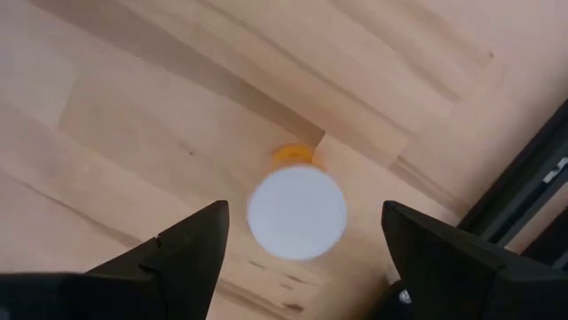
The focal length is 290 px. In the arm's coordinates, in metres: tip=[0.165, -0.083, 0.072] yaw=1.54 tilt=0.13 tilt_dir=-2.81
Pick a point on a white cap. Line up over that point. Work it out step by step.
White cap: at (296, 203)
Going straight down, the gripper lands at: (307, 192)
Error right in the image ~ -0.005 m
Error up in the image ~ -0.005 m
Image right, in the arm's axes = (cos(yaw), sin(yaw)) = (cos(1.54), sin(1.54)) = (0.031, 1.000)
Image up, in the arm's axes = (-sin(yaw), cos(yaw)) = (-1.000, 0.031)
Move = error right * image right + error up * image up = -0.005 * (0.031, 1.000) + (-0.005) * (-1.000, 0.031) = (0.005, -0.005) m
Target = tip + move = (0.165, -0.083) + (0.005, -0.005) = (0.170, -0.088) m
Length of the move = sqrt(0.005**2 + (-0.005)**2) = 0.007 m
Lined up before the move (within 0.02 m)? 0.007 < 0.02, so yes
